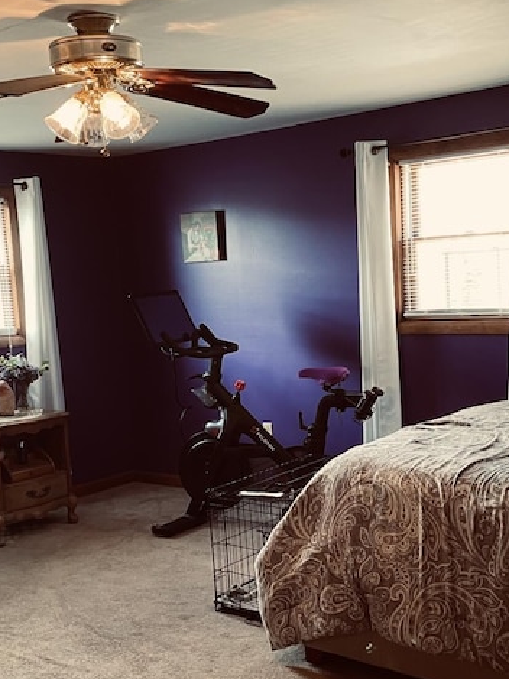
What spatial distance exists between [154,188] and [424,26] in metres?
3.27

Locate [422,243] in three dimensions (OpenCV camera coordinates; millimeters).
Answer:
(957, -545, 5191)

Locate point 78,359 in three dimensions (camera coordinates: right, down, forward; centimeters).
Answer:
(-125, 14, 643)

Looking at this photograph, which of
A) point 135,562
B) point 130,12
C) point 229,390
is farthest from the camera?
point 229,390

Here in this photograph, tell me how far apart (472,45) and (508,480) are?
6.19 feet

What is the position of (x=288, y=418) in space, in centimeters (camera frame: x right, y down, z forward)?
(22, 51, 588)

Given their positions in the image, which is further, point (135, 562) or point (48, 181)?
point (48, 181)

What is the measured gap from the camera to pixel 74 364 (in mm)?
6401

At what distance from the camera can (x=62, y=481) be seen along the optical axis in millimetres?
5673

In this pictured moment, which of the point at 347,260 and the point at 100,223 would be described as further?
the point at 100,223

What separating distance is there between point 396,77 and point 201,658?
279cm

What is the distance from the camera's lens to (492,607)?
2913 mm

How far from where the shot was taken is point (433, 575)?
3.05m

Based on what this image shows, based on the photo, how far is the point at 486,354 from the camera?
495cm

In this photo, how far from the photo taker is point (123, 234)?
6677 millimetres

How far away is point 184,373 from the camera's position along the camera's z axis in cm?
641

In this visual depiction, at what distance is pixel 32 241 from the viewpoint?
5.96 meters

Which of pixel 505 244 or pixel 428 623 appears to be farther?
pixel 505 244

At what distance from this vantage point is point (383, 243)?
5155 mm

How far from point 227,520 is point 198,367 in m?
1.23

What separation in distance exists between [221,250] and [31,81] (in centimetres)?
323

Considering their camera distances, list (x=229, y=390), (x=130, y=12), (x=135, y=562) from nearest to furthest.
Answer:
(x=130, y=12), (x=135, y=562), (x=229, y=390)

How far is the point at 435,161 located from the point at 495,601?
113 inches
